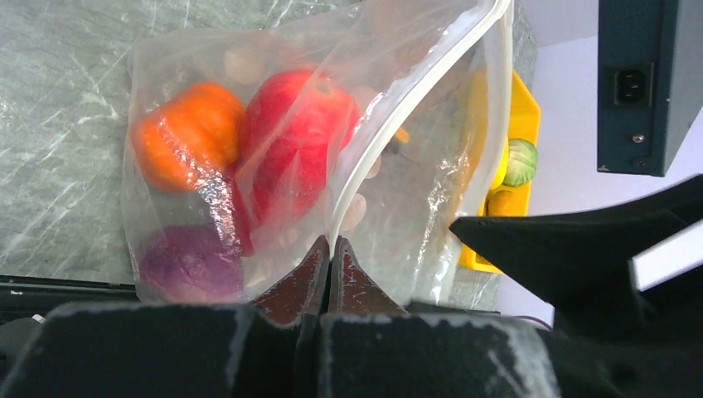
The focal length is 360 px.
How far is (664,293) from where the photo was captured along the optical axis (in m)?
0.161

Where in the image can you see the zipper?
(386, 135)

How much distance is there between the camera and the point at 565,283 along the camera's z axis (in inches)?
7.89

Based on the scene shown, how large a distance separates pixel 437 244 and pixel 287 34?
26.0 cm

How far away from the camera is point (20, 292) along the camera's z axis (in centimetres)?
22.1

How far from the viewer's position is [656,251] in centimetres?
17.0

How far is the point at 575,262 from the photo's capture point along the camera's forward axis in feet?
0.629

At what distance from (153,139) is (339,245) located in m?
0.166

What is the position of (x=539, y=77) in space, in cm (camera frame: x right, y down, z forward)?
(49.9, -32.7, 93.8)

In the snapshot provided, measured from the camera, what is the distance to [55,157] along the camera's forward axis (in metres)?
0.230

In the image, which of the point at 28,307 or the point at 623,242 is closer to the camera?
the point at 623,242

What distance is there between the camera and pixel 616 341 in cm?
15.8

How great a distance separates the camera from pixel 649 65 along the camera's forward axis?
0.239m

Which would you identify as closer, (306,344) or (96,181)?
(306,344)

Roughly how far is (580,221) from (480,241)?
0.171 ft

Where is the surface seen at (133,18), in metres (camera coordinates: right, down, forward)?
(-0.158, -0.132, 0.256)

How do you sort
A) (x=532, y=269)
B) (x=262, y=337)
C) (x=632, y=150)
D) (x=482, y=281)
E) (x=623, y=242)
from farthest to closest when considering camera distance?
(x=482, y=281)
(x=632, y=150)
(x=532, y=269)
(x=623, y=242)
(x=262, y=337)

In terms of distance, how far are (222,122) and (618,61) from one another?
28.0 cm
